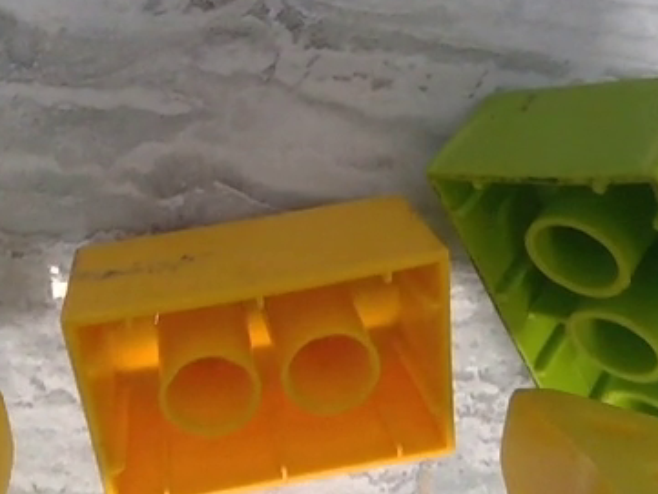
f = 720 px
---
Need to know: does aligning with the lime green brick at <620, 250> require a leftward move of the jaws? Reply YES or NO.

NO

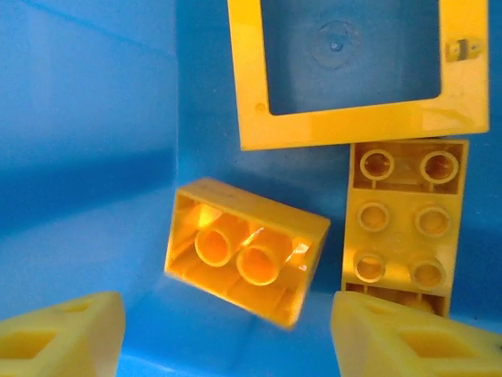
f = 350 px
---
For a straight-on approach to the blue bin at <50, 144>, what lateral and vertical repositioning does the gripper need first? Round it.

left by 5 centimetres, up by 4 centimetres

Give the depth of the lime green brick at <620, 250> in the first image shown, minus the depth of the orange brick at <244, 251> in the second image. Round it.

-3 centimetres

